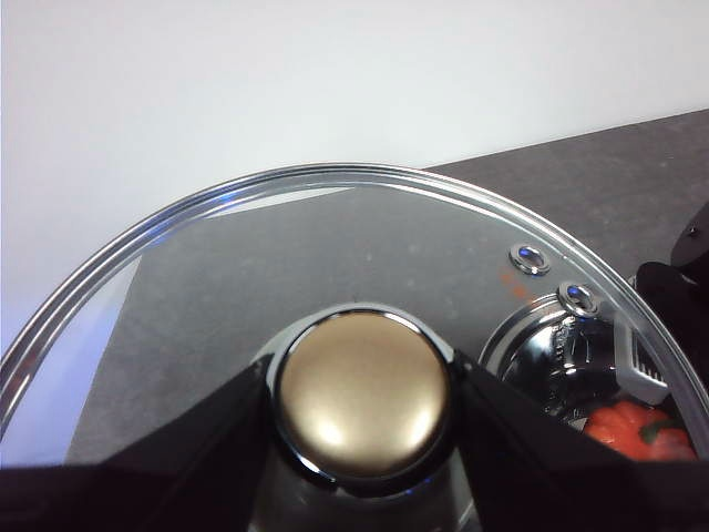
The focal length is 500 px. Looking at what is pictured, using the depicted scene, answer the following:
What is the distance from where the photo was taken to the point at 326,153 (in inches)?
33.28

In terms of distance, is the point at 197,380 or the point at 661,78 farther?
the point at 661,78

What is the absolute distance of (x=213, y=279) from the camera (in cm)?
72.7

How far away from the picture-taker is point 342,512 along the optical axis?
0.105 meters

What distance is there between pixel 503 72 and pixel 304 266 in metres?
0.446

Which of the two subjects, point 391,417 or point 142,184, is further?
point 142,184

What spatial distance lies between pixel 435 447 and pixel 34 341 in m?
0.151

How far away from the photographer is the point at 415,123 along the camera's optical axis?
838mm

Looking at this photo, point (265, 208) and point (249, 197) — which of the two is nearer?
point (249, 197)

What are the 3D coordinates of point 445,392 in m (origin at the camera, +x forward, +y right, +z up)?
(0.108, 0.018, -0.027)

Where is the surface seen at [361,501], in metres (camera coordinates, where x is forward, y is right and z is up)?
(0.102, 0.000, -0.047)

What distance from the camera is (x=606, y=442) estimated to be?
14.27 inches

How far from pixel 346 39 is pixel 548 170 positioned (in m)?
0.387

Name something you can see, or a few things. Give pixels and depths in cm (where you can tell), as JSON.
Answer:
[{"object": "glass lid", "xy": [331, 243]}, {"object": "pumpkin", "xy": [632, 426], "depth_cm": 35.9}]

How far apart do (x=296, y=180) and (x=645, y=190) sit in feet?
2.316

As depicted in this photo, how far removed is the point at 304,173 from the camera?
0.707ft

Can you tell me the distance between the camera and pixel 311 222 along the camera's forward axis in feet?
2.409

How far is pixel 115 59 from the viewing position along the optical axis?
68.9cm
